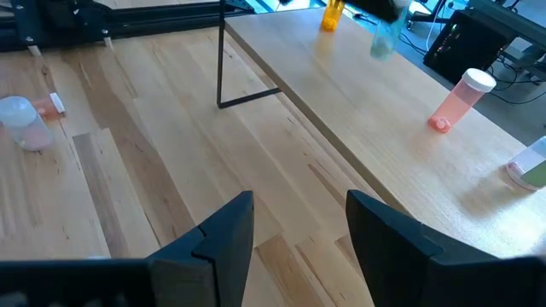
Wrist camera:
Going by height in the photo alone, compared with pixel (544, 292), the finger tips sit higher.
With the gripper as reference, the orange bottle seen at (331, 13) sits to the right.
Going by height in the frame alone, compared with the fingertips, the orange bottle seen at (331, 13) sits higher.
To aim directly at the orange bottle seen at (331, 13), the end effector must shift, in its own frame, up.
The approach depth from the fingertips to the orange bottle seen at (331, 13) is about 320 mm.
